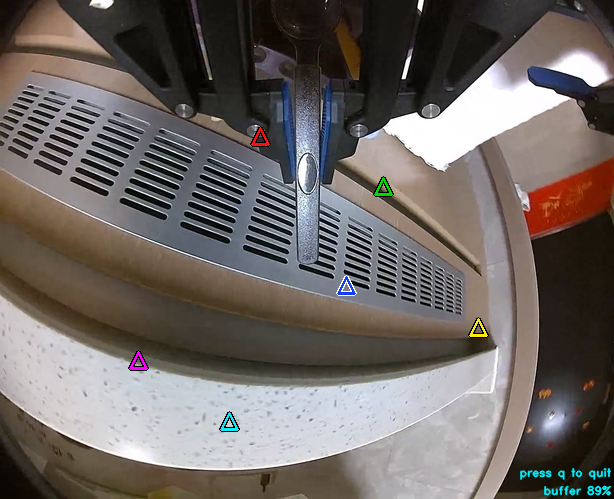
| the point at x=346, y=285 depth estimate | 0.171 m |
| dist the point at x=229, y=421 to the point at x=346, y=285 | 0.123 m |
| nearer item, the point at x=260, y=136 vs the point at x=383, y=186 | the point at x=260, y=136 |
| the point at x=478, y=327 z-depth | 0.333 m |
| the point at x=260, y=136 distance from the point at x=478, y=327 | 0.466 m |
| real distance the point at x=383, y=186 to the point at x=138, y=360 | 0.258 m |
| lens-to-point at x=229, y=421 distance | 0.077 m |
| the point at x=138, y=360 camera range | 0.070 m |
